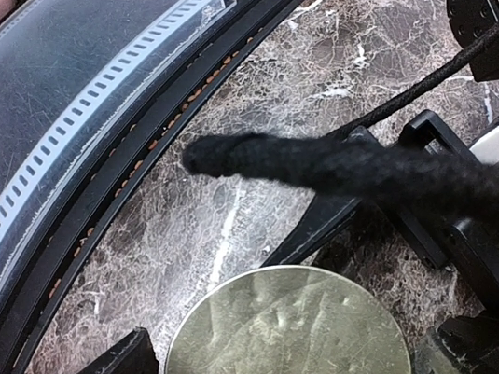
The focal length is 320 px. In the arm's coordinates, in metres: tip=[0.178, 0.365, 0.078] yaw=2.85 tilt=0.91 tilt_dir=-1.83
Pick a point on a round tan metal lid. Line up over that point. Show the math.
Round tan metal lid: pixel (284, 339)
Going straight down, the gripper lands at: (286, 350)
Offset right in the picture ≈ 0.000 m
Offset up in the picture ≈ 0.004 m
Picture right, in the arm's axes = (cos(yaw), sin(yaw)) = (cos(2.85), sin(2.85)) = (-0.958, 0.287)
Picture up, in the arm's axes = (-sin(yaw), cos(yaw)) = (-0.287, -0.958)
Move = offset right * picture right + offset up * picture up = 0.000 * (-0.958, 0.287) + 0.004 * (-0.287, -0.958) = (-0.001, -0.004) m
New position = tip + move = (0.178, 0.365) + (-0.001, -0.004) = (0.177, 0.361) m
Length of the move = sqrt((-0.001)^2 + (-0.004)^2) = 0.004 m
Lined up already (within 0.02 m)? 0.004 < 0.02, so yes
